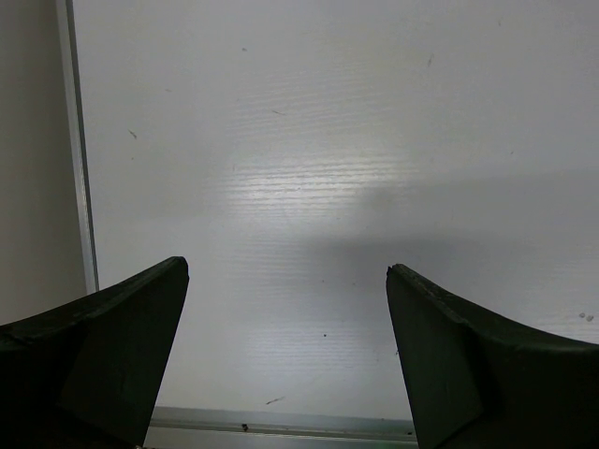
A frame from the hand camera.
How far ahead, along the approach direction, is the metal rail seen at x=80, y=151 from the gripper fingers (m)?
Approx. 0.180m.
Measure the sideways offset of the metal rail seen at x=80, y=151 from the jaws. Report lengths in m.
0.194m left.
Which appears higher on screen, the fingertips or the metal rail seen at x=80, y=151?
The metal rail seen at x=80, y=151.
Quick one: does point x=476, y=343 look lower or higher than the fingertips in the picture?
Lower.
